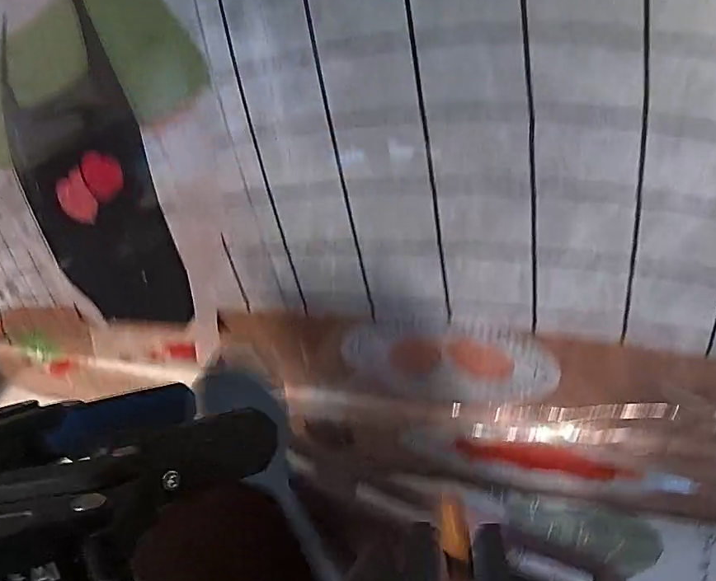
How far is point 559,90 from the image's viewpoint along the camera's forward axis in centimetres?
15.9

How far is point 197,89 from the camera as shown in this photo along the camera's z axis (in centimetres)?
22.2

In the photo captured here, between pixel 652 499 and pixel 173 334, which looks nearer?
pixel 652 499

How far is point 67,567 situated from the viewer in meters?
0.069

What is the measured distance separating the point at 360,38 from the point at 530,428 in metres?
0.204

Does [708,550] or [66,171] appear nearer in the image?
[708,550]

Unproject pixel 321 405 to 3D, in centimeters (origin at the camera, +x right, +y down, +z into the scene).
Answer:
(-2.3, 6.9, 30.7)

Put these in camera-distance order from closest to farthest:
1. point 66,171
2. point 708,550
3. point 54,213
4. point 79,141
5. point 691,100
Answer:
1. point 691,100
2. point 708,550
3. point 79,141
4. point 66,171
5. point 54,213

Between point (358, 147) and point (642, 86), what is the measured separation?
0.112 meters

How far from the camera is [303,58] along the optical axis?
0.193m

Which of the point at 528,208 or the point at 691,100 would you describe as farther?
the point at 528,208

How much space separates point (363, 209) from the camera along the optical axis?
0.734 feet

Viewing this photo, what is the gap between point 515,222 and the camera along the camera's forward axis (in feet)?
0.643

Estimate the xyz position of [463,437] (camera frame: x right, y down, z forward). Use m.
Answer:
(0.057, 0.080, 0.266)

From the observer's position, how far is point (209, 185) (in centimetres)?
25.2

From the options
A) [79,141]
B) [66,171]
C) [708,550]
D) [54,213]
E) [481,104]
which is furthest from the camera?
[54,213]

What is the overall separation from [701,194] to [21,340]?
24.44 inches

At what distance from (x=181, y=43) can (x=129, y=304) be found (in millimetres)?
204

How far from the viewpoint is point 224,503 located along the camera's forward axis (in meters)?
0.209

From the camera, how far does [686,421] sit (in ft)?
0.659

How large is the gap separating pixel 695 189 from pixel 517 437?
15.9cm

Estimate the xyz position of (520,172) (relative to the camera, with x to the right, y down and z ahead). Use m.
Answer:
(0.059, -0.047, 0.183)

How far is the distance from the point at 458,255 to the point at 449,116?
0.203 ft
